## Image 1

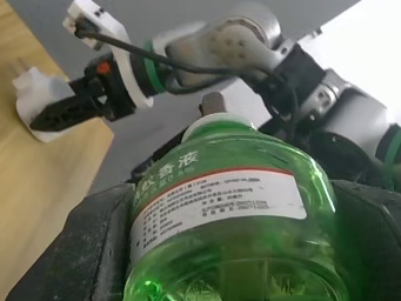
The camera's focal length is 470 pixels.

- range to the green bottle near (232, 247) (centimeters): 6.8
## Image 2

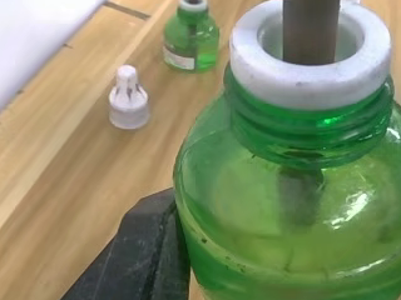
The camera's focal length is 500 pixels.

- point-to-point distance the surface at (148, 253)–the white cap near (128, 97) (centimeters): 26.9
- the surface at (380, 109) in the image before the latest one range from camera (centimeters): 39.4
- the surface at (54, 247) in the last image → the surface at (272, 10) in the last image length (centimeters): 22.9
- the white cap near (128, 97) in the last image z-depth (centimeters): 33.2
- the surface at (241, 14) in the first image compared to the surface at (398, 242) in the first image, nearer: surface at (398, 242) in the first image
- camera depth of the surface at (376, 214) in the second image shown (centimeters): 6.9
